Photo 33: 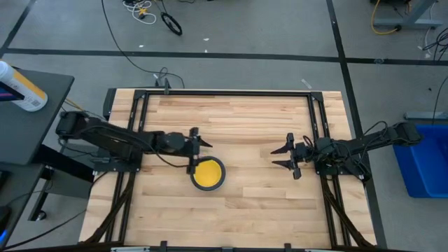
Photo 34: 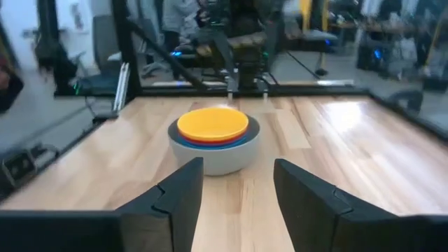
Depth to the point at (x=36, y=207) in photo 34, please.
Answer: Roughly 31.0cm.
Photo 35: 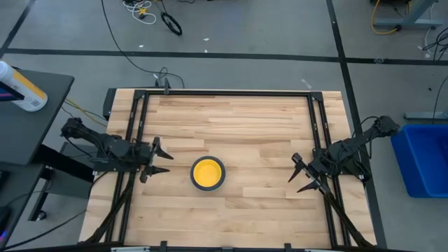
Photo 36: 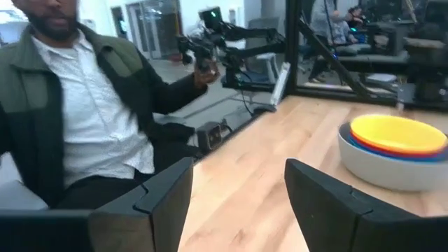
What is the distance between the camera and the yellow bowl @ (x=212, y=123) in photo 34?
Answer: I'd estimate 41.1cm.
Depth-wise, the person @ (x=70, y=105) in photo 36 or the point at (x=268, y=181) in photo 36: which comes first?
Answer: It's the point at (x=268, y=181) in photo 36.
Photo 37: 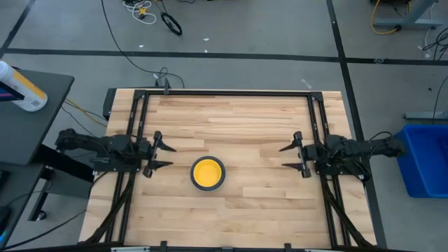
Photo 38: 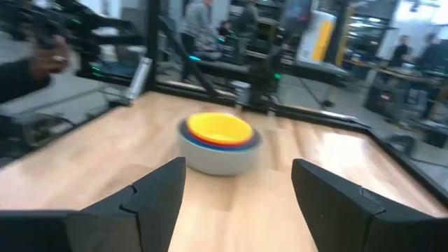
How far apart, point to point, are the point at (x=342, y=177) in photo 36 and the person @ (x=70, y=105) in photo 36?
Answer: I get 68.9cm.
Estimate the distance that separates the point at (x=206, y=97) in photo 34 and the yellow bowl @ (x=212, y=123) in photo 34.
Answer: I'd say 31.9cm.
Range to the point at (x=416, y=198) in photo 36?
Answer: It's about 30.9cm away.
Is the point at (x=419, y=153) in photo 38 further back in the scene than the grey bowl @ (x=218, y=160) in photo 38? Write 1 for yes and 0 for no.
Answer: 1
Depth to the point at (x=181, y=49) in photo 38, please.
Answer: The depth is 72.3cm.
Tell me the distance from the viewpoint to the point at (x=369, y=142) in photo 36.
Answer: Depth: 32.2cm.
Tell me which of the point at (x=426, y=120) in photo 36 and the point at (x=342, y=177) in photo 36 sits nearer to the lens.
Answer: The point at (x=342, y=177) in photo 36 is closest.
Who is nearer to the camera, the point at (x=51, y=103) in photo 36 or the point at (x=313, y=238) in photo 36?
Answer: The point at (x=313, y=238) in photo 36 is nearer.
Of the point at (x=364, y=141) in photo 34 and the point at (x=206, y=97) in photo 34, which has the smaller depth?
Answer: The point at (x=364, y=141) in photo 34 is nearer.
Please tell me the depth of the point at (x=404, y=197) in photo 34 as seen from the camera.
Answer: 31.1cm or so.
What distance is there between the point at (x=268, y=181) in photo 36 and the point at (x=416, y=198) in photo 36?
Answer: Just about 20.2cm.
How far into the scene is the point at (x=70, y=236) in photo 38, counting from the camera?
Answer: It's about 3.6cm away.
